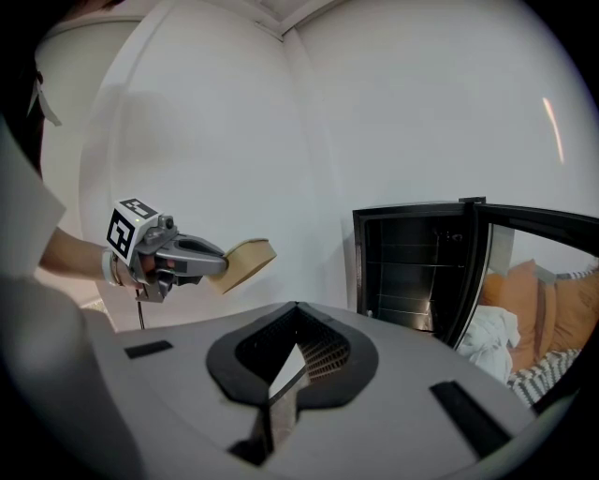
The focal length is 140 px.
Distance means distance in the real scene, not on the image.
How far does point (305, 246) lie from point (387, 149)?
678 millimetres

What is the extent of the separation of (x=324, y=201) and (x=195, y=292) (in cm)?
77.7

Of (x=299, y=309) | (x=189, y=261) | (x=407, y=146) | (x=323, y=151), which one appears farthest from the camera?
(x=323, y=151)

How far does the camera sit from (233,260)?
0.681 ft

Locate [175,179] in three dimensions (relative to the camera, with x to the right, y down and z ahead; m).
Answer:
(-0.368, -0.173, 0.321)

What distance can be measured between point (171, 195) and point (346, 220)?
80.8 centimetres

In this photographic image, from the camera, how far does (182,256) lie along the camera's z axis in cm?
16.1

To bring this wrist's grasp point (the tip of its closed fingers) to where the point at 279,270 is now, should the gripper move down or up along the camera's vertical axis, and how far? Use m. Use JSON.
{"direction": "down", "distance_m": 0.096}

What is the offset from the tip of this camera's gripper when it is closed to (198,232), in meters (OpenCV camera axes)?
(-0.304, -0.068, 0.275)

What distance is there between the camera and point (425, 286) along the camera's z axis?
0.543 meters

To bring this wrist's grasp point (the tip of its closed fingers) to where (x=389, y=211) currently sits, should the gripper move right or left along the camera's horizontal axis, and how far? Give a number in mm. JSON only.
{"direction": "right", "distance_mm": 278}

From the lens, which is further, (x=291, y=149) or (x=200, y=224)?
(x=291, y=149)

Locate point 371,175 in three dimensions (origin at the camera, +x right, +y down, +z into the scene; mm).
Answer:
(378, -330, 673)

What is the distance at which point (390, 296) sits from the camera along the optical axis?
25.63 inches

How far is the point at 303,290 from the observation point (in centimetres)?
75.9

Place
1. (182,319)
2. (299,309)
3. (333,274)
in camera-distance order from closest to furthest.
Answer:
(299,309) → (182,319) → (333,274)

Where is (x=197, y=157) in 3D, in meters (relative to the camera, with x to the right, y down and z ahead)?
(-0.335, -0.263, 0.364)

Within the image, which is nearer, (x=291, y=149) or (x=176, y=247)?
(x=176, y=247)

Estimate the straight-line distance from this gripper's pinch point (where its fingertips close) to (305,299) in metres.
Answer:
0.726

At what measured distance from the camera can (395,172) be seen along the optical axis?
599 mm

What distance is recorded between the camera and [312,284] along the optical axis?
819 mm

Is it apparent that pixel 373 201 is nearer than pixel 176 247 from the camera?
No

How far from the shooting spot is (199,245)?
0.214 meters

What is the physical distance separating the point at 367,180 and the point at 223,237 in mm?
736

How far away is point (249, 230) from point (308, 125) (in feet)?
2.612

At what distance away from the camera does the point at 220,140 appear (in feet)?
1.372

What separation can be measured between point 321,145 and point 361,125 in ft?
0.869
